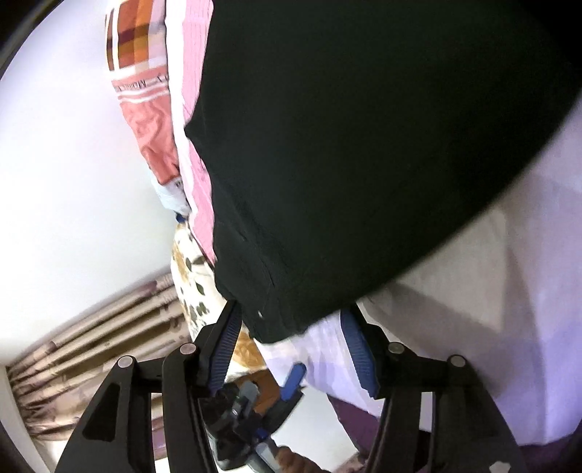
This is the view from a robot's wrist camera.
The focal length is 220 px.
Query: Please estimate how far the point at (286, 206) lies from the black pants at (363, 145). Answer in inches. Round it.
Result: ~3 inches
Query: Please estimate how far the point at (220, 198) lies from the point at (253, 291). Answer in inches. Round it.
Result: ~5 inches
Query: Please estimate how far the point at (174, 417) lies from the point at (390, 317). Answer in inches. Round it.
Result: ~4 inches
